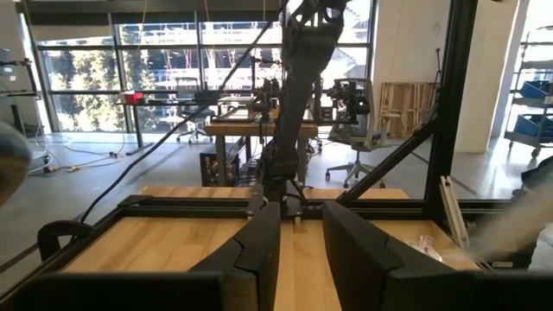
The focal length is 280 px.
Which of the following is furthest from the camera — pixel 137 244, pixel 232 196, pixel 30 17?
pixel 30 17

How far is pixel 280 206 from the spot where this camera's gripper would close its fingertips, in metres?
0.542

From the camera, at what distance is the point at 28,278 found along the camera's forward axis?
43.6 centimetres

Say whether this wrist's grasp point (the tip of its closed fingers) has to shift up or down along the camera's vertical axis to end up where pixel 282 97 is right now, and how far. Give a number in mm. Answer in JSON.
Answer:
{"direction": "up", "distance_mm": 132}

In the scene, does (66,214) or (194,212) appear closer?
(194,212)

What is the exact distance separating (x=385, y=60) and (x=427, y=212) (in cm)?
442.7

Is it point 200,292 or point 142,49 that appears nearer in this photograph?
point 200,292

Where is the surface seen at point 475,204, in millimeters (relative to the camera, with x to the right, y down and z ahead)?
(476, 111, 668)

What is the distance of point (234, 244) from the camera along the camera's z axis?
0.069 metres

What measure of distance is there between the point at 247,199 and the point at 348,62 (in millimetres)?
4318

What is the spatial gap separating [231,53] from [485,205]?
4460 mm

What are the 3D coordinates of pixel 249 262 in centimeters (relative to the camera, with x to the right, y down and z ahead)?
(-0.6, 2.3, 6.1)

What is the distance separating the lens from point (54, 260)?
48.4cm

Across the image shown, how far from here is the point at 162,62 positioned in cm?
456.7

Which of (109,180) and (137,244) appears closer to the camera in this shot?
(137,244)

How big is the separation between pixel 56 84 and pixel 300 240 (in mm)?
5683

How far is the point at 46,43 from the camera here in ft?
14.715

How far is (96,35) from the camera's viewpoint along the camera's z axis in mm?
4460

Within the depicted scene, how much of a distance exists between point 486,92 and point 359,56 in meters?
1.852

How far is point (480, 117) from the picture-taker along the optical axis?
3.894 meters

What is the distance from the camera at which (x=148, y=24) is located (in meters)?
4.434

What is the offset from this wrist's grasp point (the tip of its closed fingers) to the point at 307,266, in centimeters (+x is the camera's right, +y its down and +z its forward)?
(4.0, 16.9, 37.4)

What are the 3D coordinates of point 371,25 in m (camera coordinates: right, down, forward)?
(1.479, -2.096, 4.389)

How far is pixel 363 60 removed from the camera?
4.511m

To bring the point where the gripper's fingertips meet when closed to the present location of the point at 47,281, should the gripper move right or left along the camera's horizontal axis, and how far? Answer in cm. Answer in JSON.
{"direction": "left", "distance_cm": 3.9}

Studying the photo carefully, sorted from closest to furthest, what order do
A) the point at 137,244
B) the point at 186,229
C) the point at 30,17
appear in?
the point at 137,244 → the point at 186,229 → the point at 30,17

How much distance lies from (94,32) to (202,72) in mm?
1822
